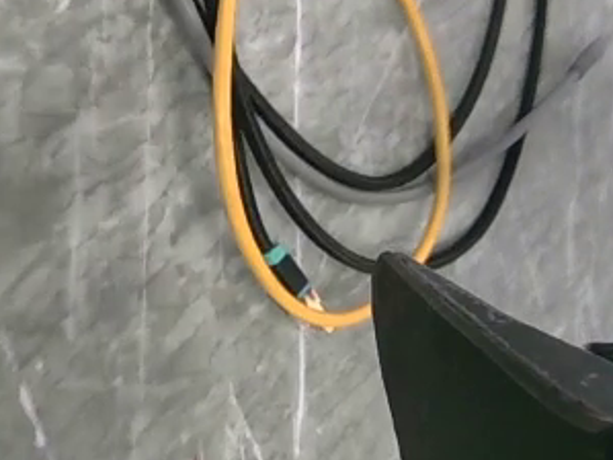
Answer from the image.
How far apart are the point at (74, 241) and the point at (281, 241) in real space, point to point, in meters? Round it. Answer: Straight line: 0.09 m.
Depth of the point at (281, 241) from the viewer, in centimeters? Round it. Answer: 33 cm.
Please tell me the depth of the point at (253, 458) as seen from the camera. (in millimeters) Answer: I'd say 321 mm.
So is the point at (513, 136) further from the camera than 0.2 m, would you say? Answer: Yes.
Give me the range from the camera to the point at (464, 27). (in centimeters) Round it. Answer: Close to 42 cm.
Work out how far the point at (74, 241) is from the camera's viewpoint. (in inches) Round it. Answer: It's roughly 10 in from the lens.
